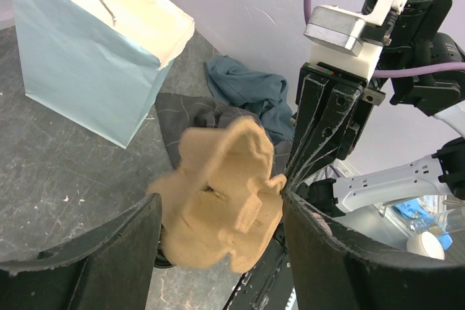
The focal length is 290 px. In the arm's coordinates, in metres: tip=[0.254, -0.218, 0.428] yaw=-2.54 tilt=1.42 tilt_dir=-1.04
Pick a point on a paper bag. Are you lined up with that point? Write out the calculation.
Paper bag: at (101, 46)
Spot straight below the gripper: (113, 283)
Offset right in the image ≈ -0.096 m
Offset up in the image ≈ 0.278 m
Image right, in the arm's axes = (cos(yaw), sin(yaw)) = (cos(-2.54), sin(-2.54)) = (-0.824, -0.566)
Image up, in the arm's axes = (-sin(yaw), cos(yaw)) = (0.566, -0.824)
Move = offset right × image right + offset up × image up = -0.096 × (-0.824, -0.566) + 0.278 × (0.566, -0.824) = (0.236, -0.175) m
New position = tip + move = (0.254, -0.218) + (0.236, -0.175) = (0.490, -0.393) m
Distance to move = √(0.236² + (-0.175)²) = 0.294 m
Lined up (within 0.02 m)? 0.294 ≥ 0.02, so no
